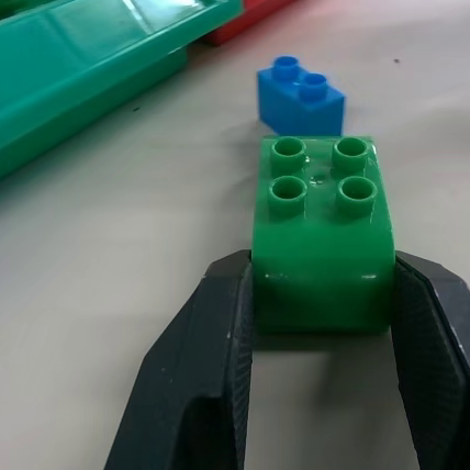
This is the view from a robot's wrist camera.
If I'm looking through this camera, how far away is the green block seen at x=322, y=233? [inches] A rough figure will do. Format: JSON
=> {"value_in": 4}
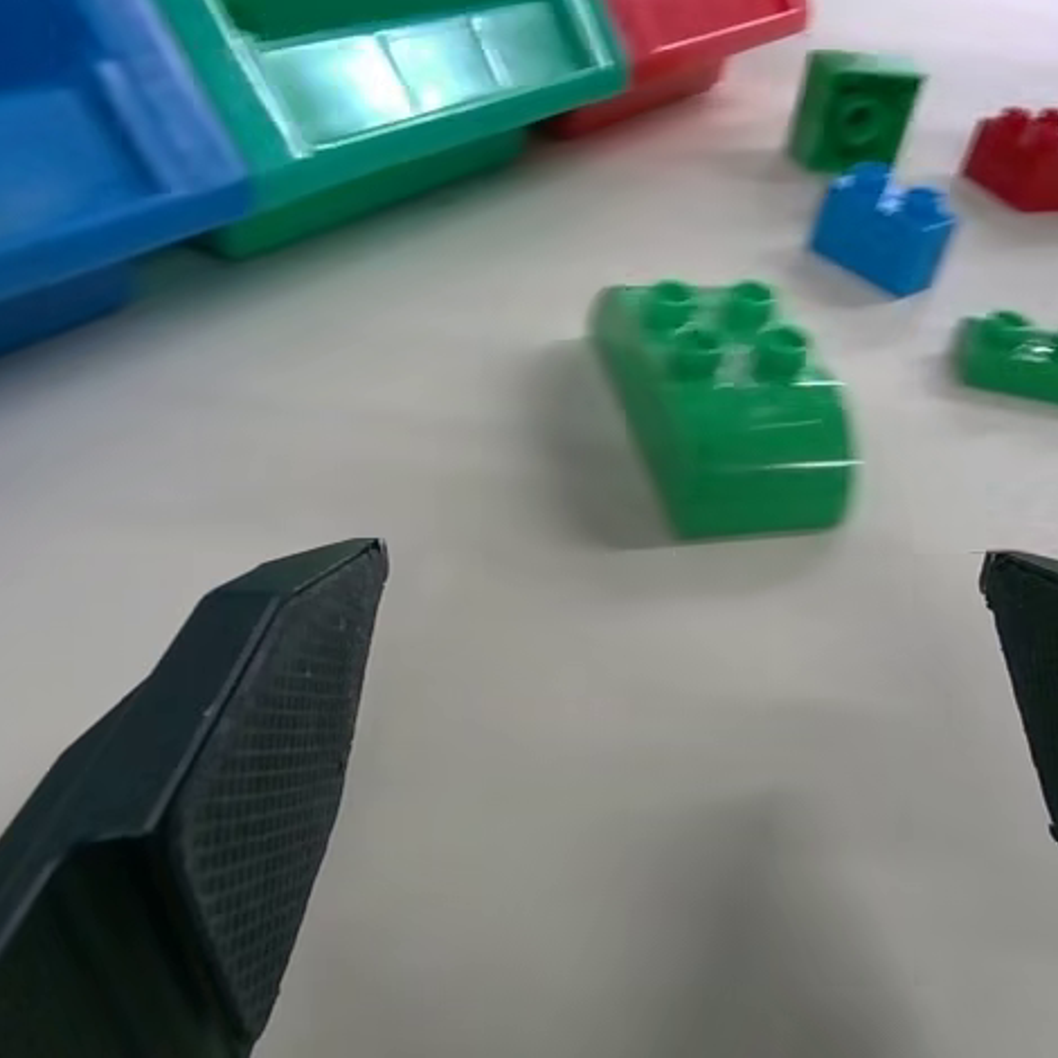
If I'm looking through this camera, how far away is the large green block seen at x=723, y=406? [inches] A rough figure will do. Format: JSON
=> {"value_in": 6}
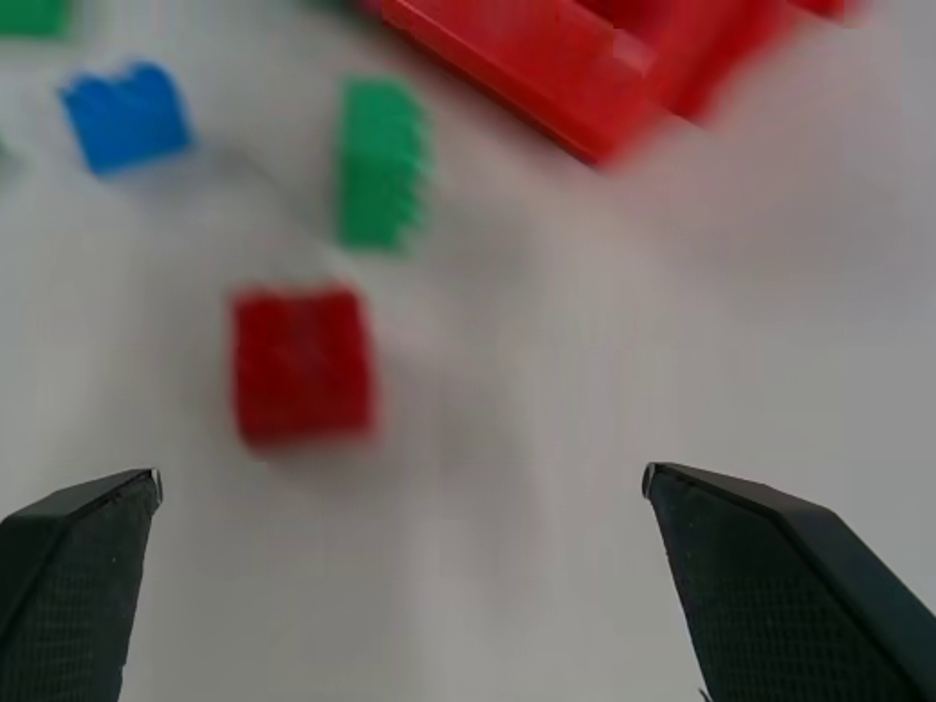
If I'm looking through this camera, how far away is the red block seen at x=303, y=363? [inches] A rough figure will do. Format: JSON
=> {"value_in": 7}
